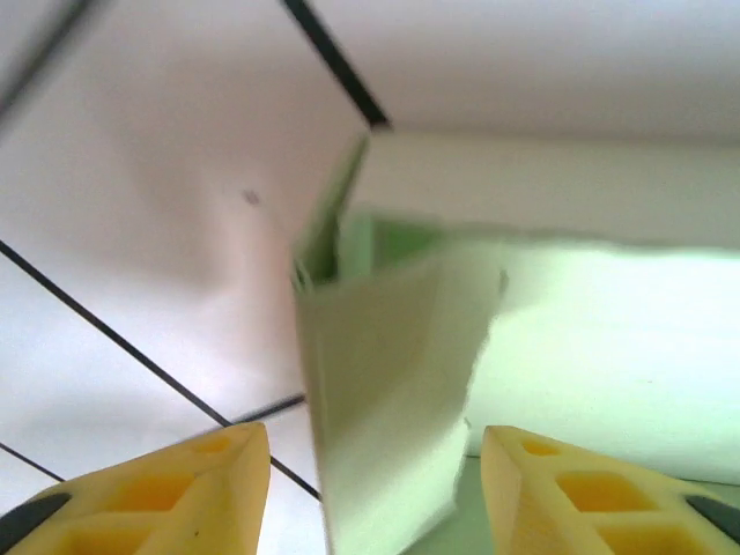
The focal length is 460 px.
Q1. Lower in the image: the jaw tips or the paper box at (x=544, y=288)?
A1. the jaw tips

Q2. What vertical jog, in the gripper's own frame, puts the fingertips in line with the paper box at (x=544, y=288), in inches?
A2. 1.0 in up

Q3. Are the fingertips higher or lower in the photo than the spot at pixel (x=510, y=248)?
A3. lower

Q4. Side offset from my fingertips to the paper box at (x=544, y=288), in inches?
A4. 1.5 in right

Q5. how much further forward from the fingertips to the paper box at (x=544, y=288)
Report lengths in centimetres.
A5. 2.3 cm

